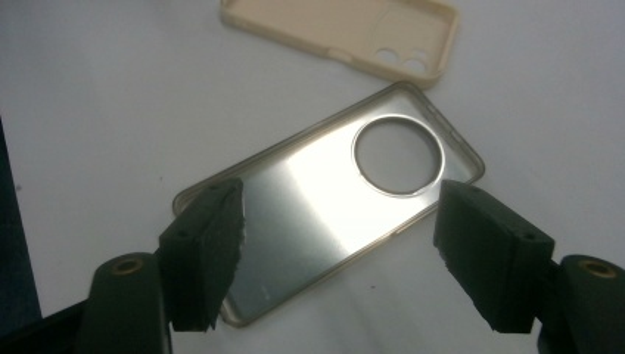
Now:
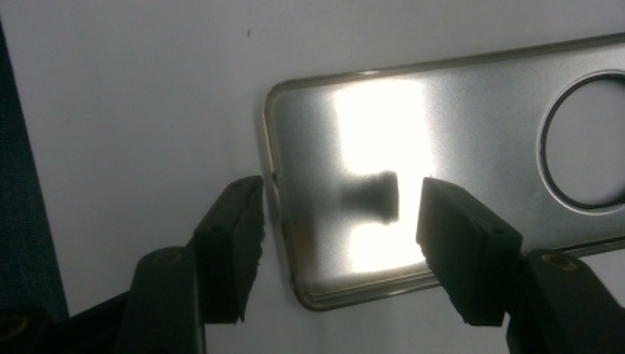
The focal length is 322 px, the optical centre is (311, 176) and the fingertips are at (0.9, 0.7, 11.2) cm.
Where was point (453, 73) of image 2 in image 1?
[283, 152]
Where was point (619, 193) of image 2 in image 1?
[430, 176]
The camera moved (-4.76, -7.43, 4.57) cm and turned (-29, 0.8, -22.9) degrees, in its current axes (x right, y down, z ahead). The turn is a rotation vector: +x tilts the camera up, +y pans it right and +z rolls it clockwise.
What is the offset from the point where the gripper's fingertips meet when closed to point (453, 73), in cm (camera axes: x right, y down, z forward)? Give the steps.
Match in image 1: (283, 152)
Lens distortion: small
With the camera's turn undone = (283, 152) rotated by (29, -0.8, 22.9) degrees = (324, -43)
Parallax in x = 324 - 453 = -129 px
Pixels from centre = 324 - 311 = 13 px
Depth = (focal length * move right - pixels from centre * move ahead) / parallax = (322 * (-4.76) - 13 * 4.57) / (-129) = (-1532.72 - 59.41) / (-129) = -1592.13 / (-129) = 12.3 cm
Right of the camera = (x - centre x) * depth / focal length = (453 - 311) * 12.3 / 322 = 5.4 cm
Down from the camera = (y - centre y) * depth / focal length = (73 - 176) * 12.3 / 322 = -3.9 cm
From the fingertips = (right, down, depth) - fingertips = (5.4, -3.9, 12.3) - (0.9, 0.7, 11.2) = (4.5, -4.6, 1.1) cm
Between the fingers? no
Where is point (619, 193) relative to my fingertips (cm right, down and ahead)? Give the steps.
Match in image 1: (430, 176)
Lens distortion: small
With the camera's turn undone = (430, 176) rotated by (29, -0.8, 22.9) degrees = (460, 57)
Parallax in x = 460 - 619 = -159 px
Pixels from centre = 460 - 311 = 149 px
Depth = (focal length * move right - pixels from centre * move ahead) / parallax = (322 * (-4.76) - 149 * 4.57) / (-159) = (-1532.72 - 680.93) / (-159) = -2213.65 / (-159) = 13.9 cm
Right of the camera = (x - centre x) * depth / focal length = (619 - 311) * 13.9 / 322 = 13.3 cm
Down from the camera = (y - centre y) * depth / focal length = (193 - 176) * 13.9 / 322 = 0.7 cm
From the fingertips = (right, down, depth) - fingertips = (13.3, 0.7, 13.9) - (0.9, 0.7, 11.2) = (12.4, 0.0, 2.7) cm
Between the fingers? no
